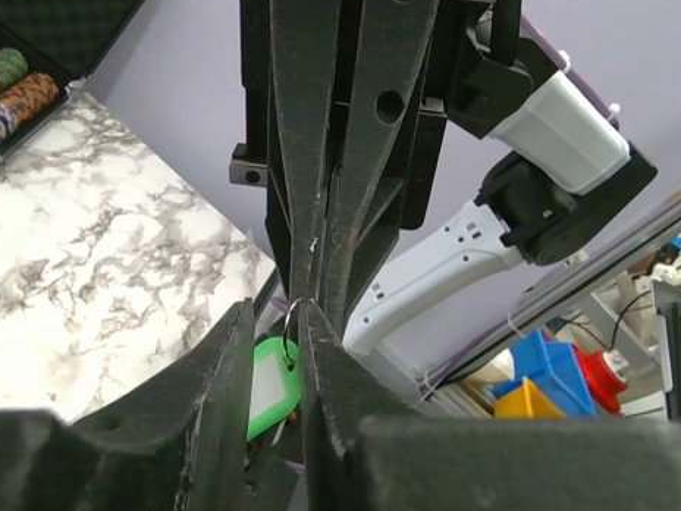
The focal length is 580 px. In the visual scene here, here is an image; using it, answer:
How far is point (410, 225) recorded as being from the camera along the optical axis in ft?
0.73

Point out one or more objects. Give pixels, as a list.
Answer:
- keyring [270, 388]

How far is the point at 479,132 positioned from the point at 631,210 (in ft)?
1.76

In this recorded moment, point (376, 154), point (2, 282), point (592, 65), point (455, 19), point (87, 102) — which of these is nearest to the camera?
point (376, 154)

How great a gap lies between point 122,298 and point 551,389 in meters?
0.79

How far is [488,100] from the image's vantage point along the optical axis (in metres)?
0.29

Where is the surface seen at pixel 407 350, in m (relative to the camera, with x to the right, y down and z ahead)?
(0.105, 0.151, 0.931)

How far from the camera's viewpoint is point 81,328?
1.804 feet

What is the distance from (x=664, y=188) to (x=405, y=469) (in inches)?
33.05

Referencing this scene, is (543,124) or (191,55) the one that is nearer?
(543,124)

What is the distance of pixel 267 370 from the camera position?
152mm

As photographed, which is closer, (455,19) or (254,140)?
(455,19)

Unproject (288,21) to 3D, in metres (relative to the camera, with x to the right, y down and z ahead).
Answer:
(-0.015, -0.067, 0.162)

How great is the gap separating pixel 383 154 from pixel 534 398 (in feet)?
3.23

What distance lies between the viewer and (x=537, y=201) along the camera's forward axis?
0.50 meters

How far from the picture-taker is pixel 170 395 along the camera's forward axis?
0.281 feet

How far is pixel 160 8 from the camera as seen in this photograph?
0.77m

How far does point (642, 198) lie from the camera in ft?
2.52
